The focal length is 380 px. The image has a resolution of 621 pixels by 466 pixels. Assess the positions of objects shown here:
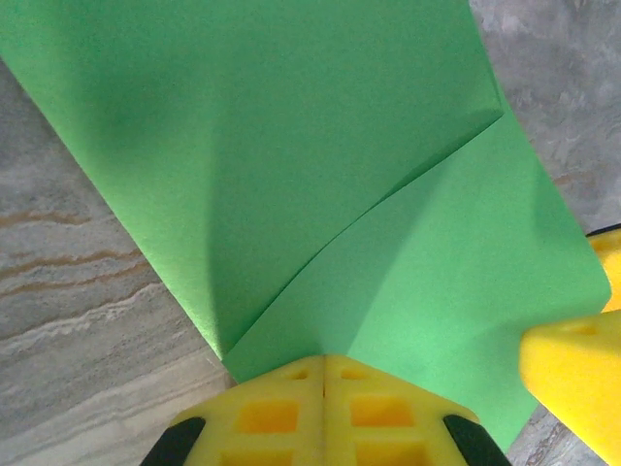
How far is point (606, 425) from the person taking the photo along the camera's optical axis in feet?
0.249

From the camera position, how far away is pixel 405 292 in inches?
4.05

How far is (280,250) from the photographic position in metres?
0.083

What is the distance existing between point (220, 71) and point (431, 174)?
0.193ft

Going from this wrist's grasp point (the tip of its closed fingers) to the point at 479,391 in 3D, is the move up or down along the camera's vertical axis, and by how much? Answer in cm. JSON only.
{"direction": "down", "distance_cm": 1.9}

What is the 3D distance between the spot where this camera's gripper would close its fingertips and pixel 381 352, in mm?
20

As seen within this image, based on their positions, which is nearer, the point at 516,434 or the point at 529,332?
the point at 529,332

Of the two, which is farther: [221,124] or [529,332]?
[529,332]

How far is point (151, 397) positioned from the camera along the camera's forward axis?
74 millimetres

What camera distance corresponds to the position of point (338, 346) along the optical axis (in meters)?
0.095

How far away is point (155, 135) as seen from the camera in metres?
0.066

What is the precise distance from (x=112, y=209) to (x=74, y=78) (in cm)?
2.1

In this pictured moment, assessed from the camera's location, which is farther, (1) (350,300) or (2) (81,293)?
(1) (350,300)

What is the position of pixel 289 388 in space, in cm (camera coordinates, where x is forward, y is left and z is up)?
(7.4, 0.5, -3.0)

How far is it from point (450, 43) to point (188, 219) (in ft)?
0.256

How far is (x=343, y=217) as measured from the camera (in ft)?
0.294

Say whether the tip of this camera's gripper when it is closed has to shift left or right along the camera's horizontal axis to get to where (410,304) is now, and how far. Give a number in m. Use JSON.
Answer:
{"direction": "right", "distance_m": 0.025}

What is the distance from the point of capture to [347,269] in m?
0.092

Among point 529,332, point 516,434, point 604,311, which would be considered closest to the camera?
point 529,332

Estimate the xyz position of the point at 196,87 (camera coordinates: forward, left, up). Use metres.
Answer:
(0.068, 0.021, 0.026)

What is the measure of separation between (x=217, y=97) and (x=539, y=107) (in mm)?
105

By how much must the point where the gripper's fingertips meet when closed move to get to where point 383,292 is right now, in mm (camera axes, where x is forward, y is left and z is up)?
(6, -17, 20)

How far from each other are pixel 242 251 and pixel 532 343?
0.234ft

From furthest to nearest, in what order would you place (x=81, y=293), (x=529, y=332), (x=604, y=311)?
(x=604, y=311)
(x=529, y=332)
(x=81, y=293)

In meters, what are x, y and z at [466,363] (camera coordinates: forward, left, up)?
(0.123, -0.049, -0.042)

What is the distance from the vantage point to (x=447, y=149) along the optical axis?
0.335ft
